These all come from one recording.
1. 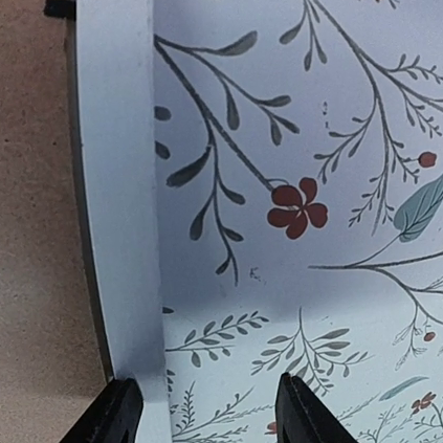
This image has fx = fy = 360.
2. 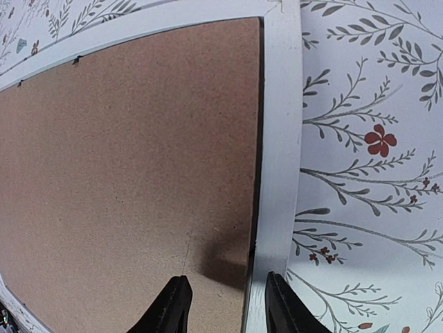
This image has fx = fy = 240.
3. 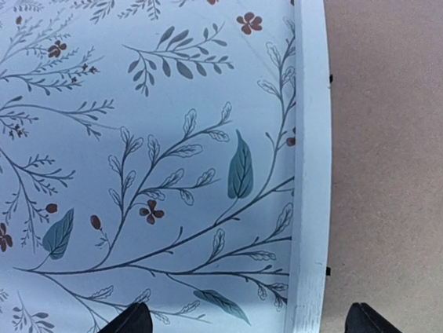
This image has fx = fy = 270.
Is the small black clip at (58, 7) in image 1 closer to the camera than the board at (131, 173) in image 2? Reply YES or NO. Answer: YES
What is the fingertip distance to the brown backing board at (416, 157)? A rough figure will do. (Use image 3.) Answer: 13 centimeters
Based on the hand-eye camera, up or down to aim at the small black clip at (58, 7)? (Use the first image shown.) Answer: up
